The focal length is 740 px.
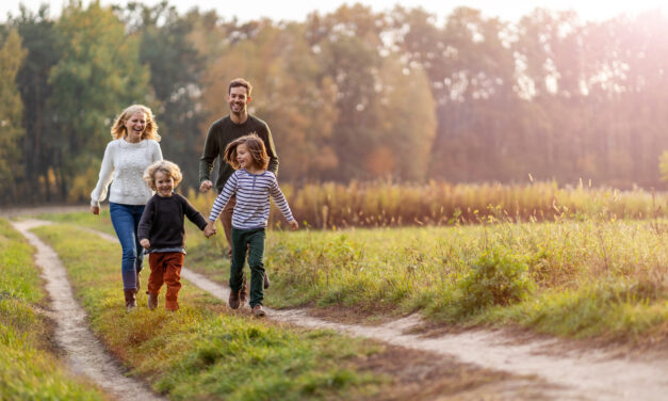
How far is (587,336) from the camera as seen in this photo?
545 cm

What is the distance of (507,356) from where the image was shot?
17.4ft

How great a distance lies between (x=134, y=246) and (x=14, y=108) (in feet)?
127

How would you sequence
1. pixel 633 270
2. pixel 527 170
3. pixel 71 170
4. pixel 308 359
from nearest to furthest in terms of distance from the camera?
pixel 308 359 < pixel 633 270 < pixel 71 170 < pixel 527 170

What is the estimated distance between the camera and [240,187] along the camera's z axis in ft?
26.1

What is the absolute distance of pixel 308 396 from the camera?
16.6ft

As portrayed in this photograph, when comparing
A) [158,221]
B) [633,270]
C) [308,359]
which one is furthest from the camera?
[158,221]

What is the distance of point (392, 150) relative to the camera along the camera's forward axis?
178 feet

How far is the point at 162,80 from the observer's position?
2057 inches

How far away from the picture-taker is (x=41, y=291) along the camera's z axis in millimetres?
11812

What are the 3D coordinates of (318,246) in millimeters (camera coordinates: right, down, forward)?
(-245, 710, 11297)

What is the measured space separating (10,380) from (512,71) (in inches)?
2533

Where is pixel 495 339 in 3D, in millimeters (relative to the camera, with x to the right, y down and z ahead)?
(1289, 1106, 5871)

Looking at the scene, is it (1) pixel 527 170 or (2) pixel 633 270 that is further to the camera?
(1) pixel 527 170

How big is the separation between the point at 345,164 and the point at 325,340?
48334 mm

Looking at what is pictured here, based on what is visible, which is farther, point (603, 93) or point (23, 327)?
point (603, 93)

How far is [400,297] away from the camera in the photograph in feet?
26.7

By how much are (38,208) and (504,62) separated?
41264 mm

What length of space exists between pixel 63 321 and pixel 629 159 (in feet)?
179

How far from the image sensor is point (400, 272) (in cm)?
881

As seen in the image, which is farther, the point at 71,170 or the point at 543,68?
the point at 543,68

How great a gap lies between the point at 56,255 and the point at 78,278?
5536 mm

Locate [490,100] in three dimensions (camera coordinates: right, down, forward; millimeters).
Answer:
(14274, -9079, 67250)
